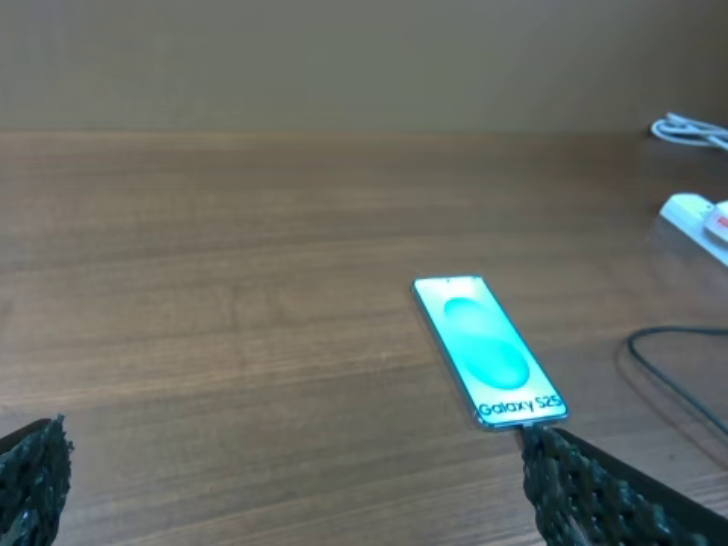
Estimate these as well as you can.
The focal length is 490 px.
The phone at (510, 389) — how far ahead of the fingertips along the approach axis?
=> About 21.3 centimeters
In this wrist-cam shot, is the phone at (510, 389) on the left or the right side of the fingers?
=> Right
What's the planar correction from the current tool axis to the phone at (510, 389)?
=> Right 14.8 centimeters, down 15.9 centimeters
